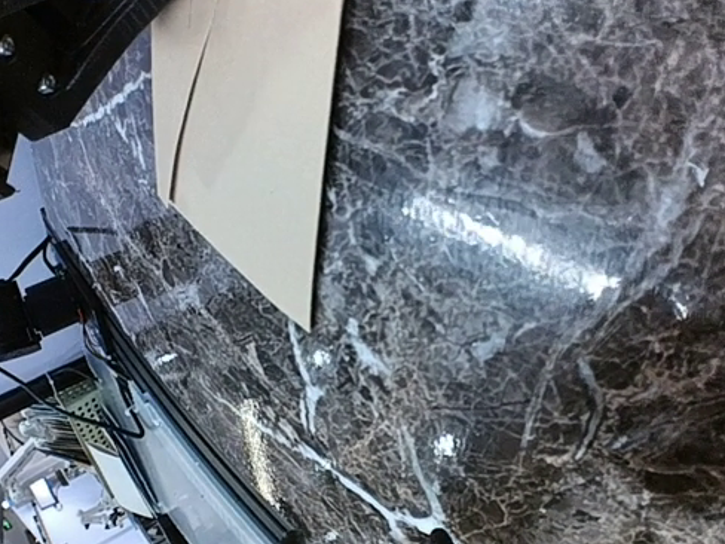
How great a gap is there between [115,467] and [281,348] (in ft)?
2.57

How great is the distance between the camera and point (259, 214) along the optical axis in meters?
0.16

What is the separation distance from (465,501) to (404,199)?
0.09m

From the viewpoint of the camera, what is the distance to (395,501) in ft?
0.54

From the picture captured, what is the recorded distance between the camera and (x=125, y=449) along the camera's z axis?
744 mm

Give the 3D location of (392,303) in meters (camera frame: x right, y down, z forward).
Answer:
(0.008, 0.008, 0.129)

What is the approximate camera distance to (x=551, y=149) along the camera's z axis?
0.08 m

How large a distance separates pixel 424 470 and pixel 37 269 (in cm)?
75.1

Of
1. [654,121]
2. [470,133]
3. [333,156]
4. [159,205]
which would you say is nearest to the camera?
[654,121]

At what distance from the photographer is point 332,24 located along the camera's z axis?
106 millimetres

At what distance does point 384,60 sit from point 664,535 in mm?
119

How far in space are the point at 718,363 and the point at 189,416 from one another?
34.3cm

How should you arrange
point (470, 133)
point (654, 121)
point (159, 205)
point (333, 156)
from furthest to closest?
point (159, 205) > point (333, 156) > point (470, 133) > point (654, 121)

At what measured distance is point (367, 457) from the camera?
0.17m

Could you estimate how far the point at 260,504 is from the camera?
0.960 feet

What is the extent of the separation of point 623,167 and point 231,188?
0.418ft

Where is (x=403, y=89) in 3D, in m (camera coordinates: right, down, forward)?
(0.008, -0.038, 0.101)

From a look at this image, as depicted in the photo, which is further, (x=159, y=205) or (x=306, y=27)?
(x=159, y=205)

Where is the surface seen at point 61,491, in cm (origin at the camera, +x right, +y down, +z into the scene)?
(-224.0, 160.3, 308.1)

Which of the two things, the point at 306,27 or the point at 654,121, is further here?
the point at 306,27

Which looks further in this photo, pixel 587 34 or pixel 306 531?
pixel 306 531

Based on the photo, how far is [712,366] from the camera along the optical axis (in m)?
0.07

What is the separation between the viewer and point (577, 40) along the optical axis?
71 mm
